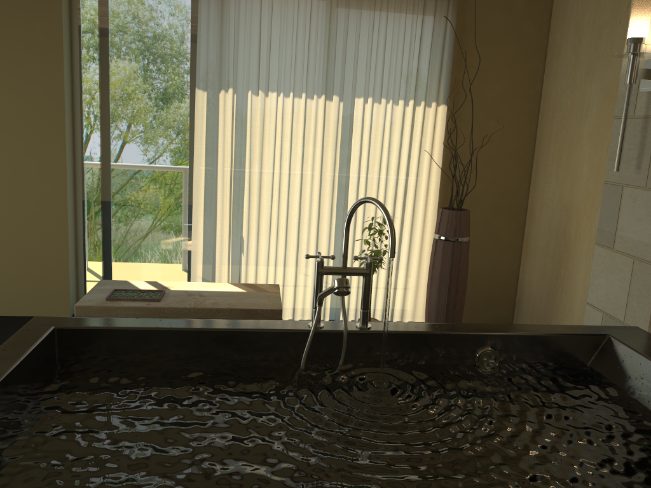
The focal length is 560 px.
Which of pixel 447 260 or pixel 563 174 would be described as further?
pixel 563 174

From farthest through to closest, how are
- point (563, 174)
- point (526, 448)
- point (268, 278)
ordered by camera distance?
1. point (268, 278)
2. point (563, 174)
3. point (526, 448)

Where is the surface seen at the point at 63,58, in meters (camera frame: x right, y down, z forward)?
(-1.70, -1.15, 3.66)

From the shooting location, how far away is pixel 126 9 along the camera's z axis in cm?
380

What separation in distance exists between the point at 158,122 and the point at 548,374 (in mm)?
3093

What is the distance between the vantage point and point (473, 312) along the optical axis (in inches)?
171

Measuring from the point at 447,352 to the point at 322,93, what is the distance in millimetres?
2403

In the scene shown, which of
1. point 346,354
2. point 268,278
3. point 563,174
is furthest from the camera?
point 268,278

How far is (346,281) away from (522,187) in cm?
291

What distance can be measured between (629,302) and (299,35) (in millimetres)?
2558

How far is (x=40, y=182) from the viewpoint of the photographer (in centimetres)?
379

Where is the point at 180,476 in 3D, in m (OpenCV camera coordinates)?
(-0.32, 0.53, 1.24)

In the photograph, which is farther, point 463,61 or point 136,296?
point 463,61

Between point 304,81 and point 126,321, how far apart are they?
96.2 inches

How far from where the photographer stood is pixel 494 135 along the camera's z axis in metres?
4.09

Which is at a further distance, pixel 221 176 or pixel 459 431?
pixel 221 176

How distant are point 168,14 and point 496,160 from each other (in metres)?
2.52

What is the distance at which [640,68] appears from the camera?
2421 mm

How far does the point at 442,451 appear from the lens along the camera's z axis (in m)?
1.40

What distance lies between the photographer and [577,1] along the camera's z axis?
364cm

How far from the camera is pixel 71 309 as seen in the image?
4.00 meters

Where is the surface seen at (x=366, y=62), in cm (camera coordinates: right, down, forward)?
(28, -118, 384)

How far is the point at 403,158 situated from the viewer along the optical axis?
3.99 m
